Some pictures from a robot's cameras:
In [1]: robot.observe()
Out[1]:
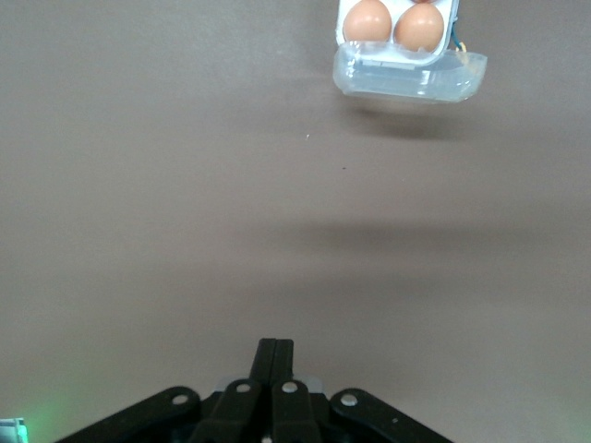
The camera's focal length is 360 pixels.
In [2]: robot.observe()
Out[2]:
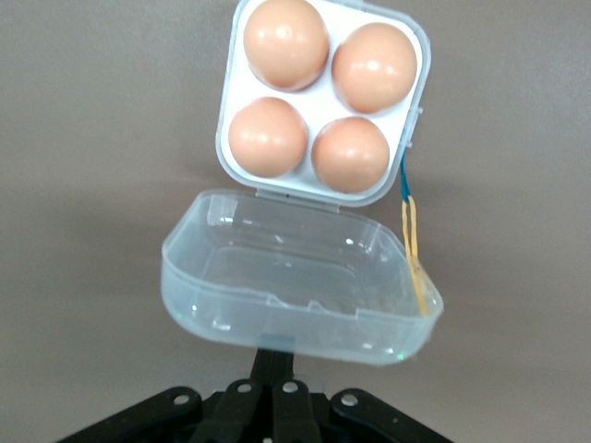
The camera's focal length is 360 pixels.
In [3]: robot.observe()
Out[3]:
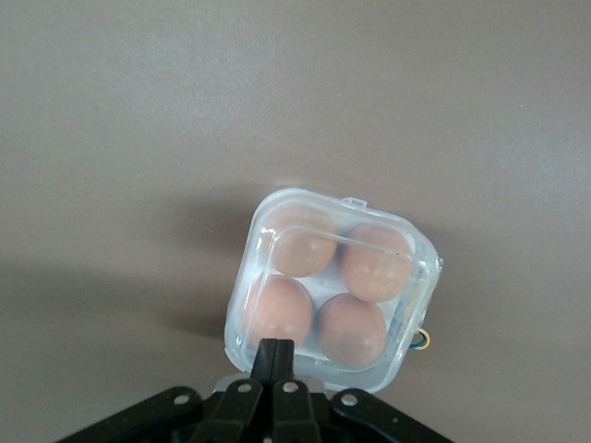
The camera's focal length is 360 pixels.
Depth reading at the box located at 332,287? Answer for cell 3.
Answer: 209 millimeters or so.
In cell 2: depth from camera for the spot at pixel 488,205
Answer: Approximately 248 millimeters.
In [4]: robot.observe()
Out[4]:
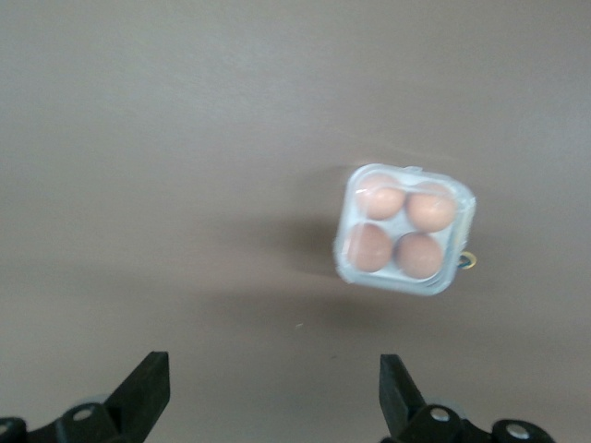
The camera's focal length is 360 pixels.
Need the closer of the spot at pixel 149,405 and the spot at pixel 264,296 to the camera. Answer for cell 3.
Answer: The spot at pixel 149,405, it seems.
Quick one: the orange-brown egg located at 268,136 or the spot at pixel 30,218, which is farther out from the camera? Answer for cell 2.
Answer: The spot at pixel 30,218 is further away.
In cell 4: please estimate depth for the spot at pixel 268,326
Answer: About 371 millimeters from the camera.
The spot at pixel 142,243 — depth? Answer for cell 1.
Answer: I'd say 411 millimeters.
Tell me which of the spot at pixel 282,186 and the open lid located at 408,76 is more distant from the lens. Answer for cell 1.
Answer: The spot at pixel 282,186, by depth.
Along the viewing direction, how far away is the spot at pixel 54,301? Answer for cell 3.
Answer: Depth: 228 millimeters.
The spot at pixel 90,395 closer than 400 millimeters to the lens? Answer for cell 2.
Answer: Yes
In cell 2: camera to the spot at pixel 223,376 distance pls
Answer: The depth is 289 millimeters.
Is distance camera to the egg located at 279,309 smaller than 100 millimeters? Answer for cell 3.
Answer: No
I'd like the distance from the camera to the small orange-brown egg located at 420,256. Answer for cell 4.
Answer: Somewhere near 303 millimeters.
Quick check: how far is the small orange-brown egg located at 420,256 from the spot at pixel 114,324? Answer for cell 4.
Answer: ~313 millimeters
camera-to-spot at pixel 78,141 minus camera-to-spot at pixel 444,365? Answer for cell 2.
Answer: Close to -79 millimeters.
